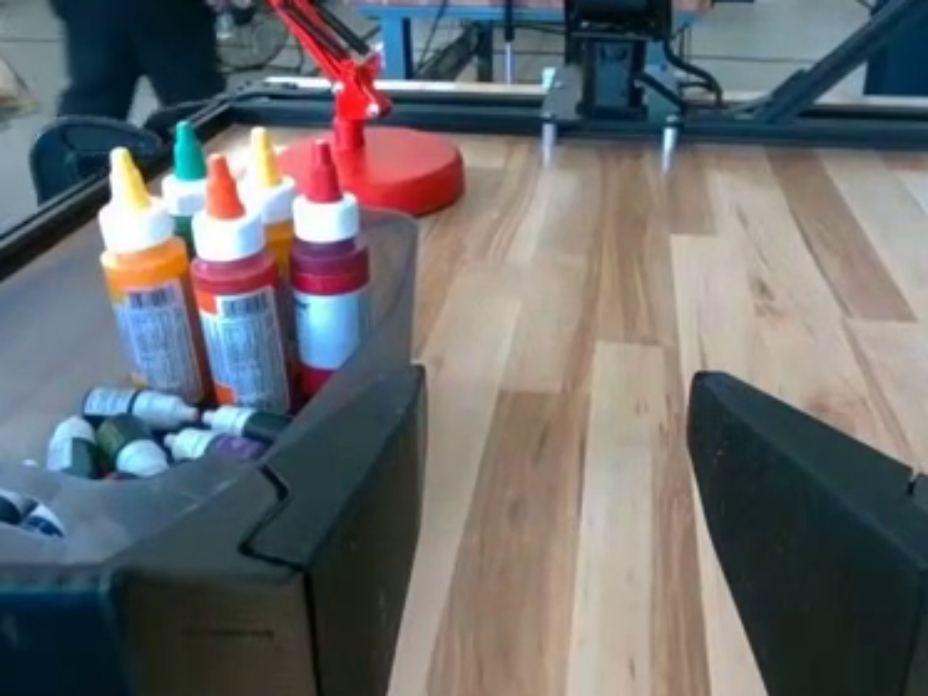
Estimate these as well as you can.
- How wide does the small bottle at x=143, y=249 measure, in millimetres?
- 33 mm
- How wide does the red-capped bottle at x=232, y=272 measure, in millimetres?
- 34 mm
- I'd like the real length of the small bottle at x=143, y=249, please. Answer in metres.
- 0.107 m
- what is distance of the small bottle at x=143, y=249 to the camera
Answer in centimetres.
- 34.0 cm
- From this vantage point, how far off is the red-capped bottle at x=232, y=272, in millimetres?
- 336 mm
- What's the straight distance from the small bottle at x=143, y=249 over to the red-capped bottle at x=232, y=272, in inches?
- 1.6 in
